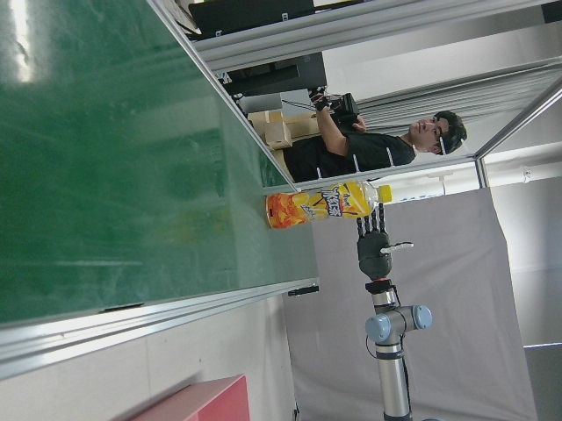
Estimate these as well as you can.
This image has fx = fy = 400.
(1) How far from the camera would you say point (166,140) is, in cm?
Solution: About 33 centimetres
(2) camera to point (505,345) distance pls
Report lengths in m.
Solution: About 1.56 metres
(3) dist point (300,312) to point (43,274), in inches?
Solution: About 64 inches
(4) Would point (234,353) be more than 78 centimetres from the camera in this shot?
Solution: Yes
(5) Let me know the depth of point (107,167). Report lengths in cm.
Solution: About 23 centimetres
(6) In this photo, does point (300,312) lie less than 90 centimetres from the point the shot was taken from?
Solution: No
